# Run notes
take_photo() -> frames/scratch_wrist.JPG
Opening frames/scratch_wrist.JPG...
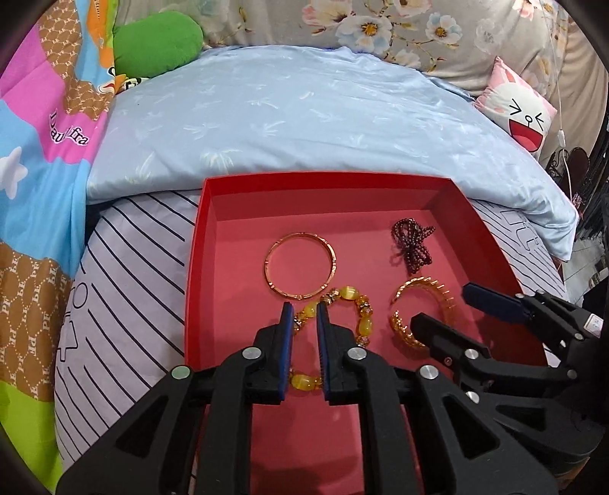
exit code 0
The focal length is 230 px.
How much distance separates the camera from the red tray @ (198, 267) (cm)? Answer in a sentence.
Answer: The z-distance from the camera to the red tray @ (198, 267) is 13.3 centimeters.
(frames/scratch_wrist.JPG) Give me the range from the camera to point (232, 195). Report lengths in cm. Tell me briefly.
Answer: The distance from the camera to point (232, 195) is 18.1 centimeters.
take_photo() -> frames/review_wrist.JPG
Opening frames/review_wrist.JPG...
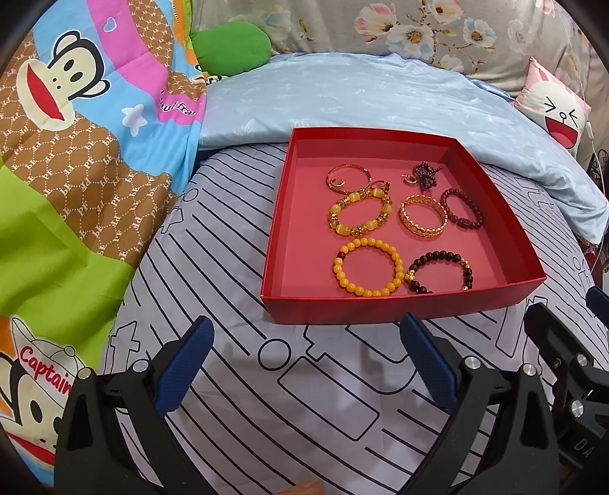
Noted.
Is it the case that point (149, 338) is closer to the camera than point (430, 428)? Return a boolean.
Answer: False
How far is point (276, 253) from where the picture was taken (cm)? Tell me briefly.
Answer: The depth of point (276, 253) is 18.1 centimeters.
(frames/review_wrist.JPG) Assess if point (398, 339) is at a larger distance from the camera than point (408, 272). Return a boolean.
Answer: False
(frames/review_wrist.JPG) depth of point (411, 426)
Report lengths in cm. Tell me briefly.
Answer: Point (411, 426) sits 11.9 centimeters from the camera.
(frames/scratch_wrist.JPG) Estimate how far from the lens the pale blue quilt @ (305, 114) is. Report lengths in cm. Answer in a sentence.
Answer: As far as I can tell, the pale blue quilt @ (305, 114) is 27.5 centimeters from the camera.
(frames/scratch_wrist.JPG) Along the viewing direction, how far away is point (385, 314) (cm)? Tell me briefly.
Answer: The camera sees point (385, 314) at a depth of 16.4 centimeters.
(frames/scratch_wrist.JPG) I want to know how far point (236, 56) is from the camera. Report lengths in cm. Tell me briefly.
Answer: The range from the camera to point (236, 56) is 53.2 centimeters.
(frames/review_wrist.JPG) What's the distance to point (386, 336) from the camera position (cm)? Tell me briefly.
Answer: The z-distance from the camera to point (386, 336) is 16.5 centimeters.
